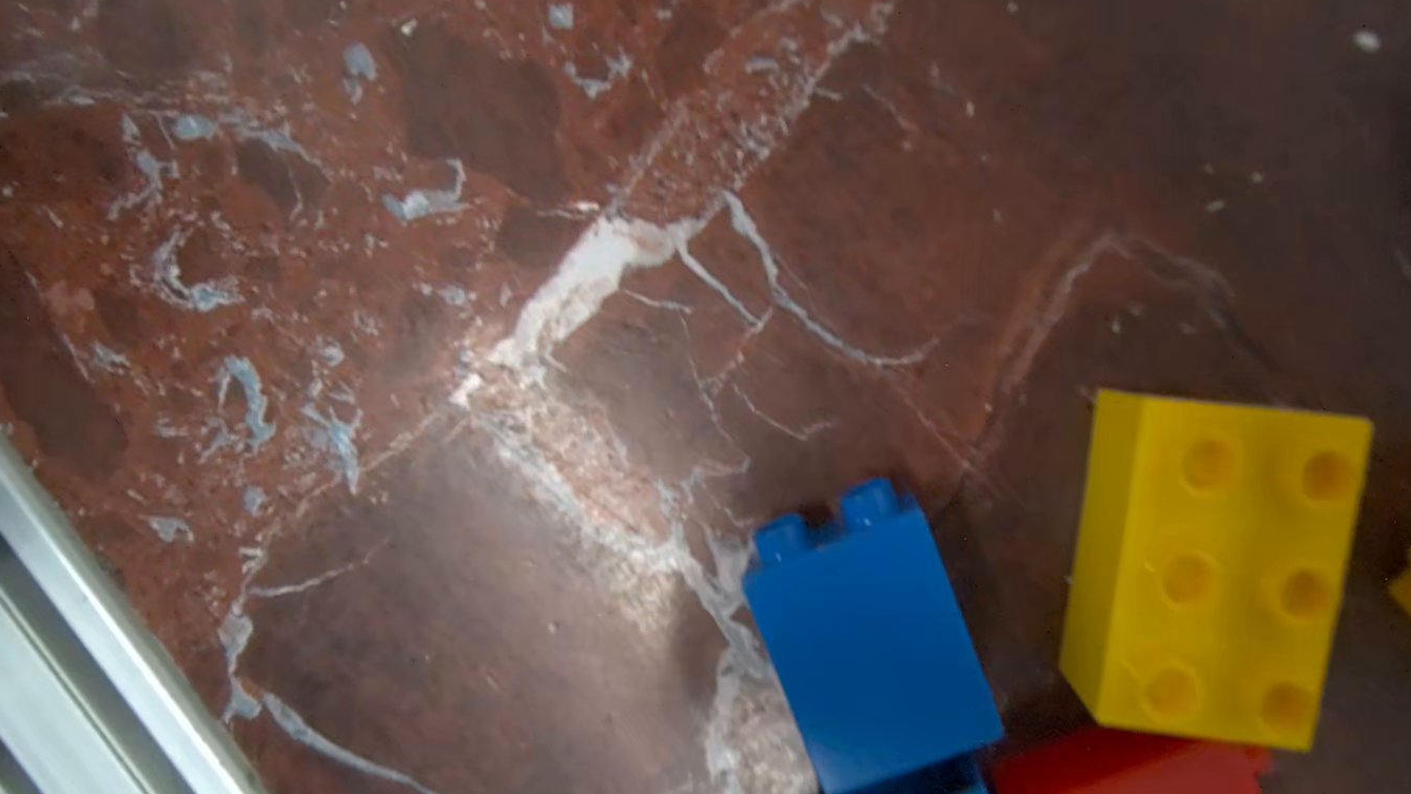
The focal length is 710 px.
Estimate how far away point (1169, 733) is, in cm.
11.1
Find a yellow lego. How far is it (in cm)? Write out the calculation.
Position in the image: (1222, 491)
Edges: (1189, 736), (1235, 406)
Apparent size = sqrt((1235 - 1189)^2 + (736 - 406)^2) = 333 px
Real size: about 4.8 cm
Distance = focal length * real size / apparent size = 710 * 4.8 / 333 = 10.2 cm
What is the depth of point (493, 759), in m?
0.14
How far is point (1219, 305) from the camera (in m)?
0.12
